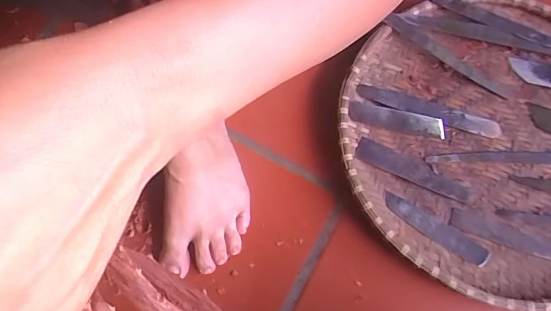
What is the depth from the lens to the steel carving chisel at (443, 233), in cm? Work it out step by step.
Opposite edges: (385, 201), (488, 260)
True span across the line of sight ≈ 12.0 cm
Span in the image = √((488 - 385)² + (260 - 201)²) = 119 px
Focal length ≈ 420 px
Distance from the camera = focal length × true span / span in the image = 420 × 12.0 / 119 = 42.4 cm
